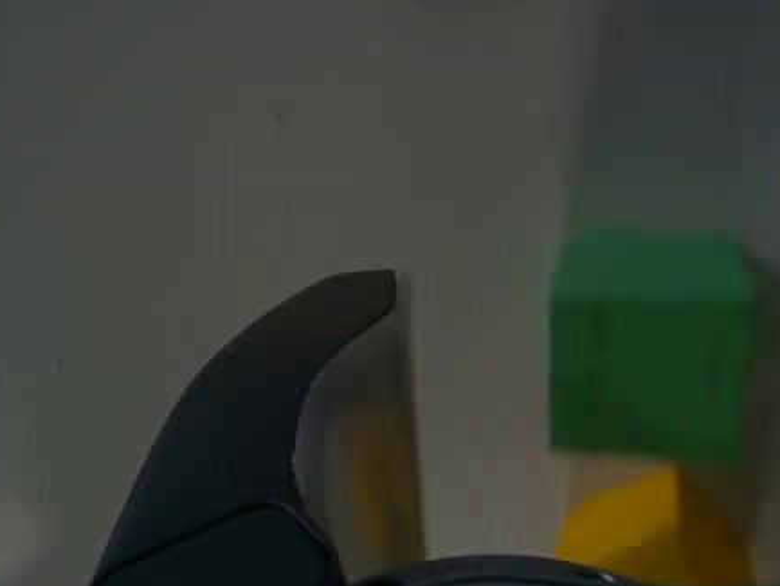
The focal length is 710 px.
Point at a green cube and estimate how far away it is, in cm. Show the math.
Pixel: (653, 309)
Opposite edges: (550, 341), (751, 351)
Span in pixels = √((751 - 550)² + (351 - 341)²) = 201 px
True span ≈ 4.1 cm
Distance from the camera = focal length · true span / span in pixels = 710 · 4.1 / 201 = 14.5 cm
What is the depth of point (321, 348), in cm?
9.2
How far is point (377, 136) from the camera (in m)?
0.179
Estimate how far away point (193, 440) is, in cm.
8.1
